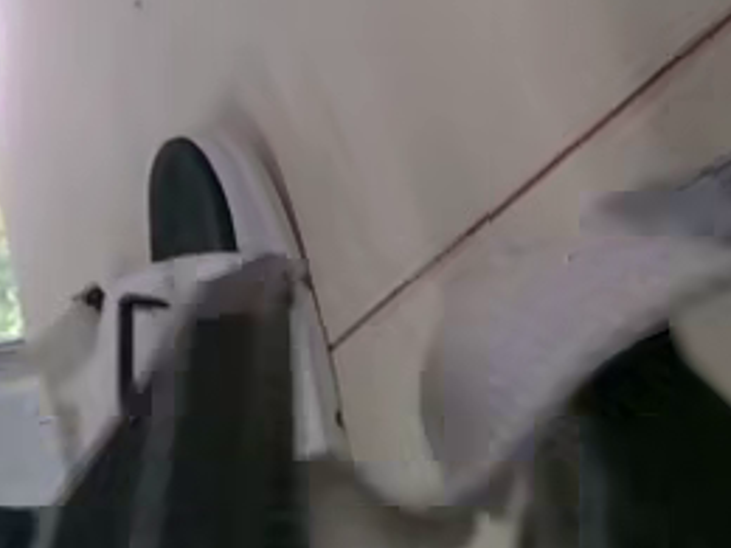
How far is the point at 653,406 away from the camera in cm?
7.4

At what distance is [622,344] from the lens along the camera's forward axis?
75 mm

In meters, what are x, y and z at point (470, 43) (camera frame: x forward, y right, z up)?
(0.193, 0.018, 0.041)

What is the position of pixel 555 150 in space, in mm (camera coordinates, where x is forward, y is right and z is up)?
(176, 30, 20)

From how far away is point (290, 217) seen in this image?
0.287 metres

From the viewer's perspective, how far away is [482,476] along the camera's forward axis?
75 mm

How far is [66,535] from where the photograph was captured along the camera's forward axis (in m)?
0.068

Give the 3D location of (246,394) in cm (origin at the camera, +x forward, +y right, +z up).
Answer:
(7.6, -0.8, -0.8)

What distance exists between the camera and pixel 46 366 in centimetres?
36.5

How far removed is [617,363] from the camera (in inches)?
2.98

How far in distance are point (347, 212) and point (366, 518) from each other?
0.584ft

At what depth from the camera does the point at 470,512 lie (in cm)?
7.8

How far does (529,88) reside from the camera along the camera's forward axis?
0.179 m
